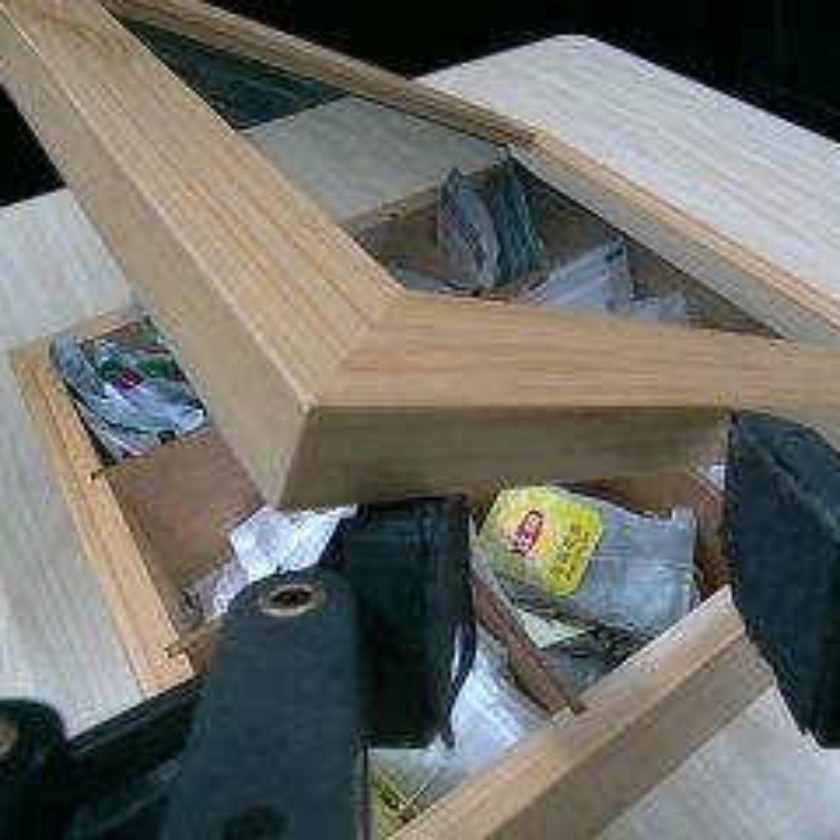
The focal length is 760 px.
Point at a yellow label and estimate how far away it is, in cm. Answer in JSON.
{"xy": [540, 533], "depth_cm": 22.0}
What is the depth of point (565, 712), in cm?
17.1
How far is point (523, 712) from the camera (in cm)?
18.5
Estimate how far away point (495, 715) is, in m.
0.183
